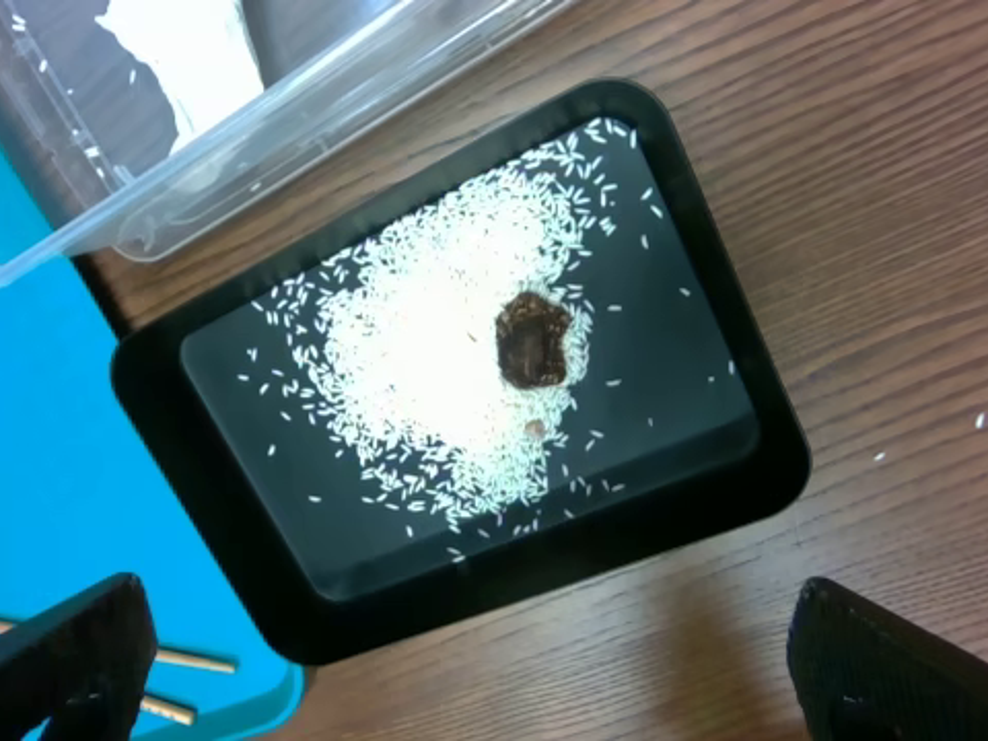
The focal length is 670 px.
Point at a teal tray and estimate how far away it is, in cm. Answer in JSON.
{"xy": [1, 513], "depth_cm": 39.7}
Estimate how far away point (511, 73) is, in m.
0.286
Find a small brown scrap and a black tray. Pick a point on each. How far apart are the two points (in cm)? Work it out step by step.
Small brown scrap: pixel (532, 338), depth ≈ 30.9 cm
Black tray: pixel (719, 484), depth ≈ 31.1 cm
Gap in the image plane ≈ 11.1 cm
Depth gap = 31.1 - 30.9 = 0.2 cm
Distance = √(gap in the image plane² + depth gap²) = √(11.1² + 0.2²) = 11.1 cm
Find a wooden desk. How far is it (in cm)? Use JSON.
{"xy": [929, 245], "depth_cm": 27.6}
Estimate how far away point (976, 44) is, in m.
0.254
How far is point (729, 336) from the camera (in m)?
0.297
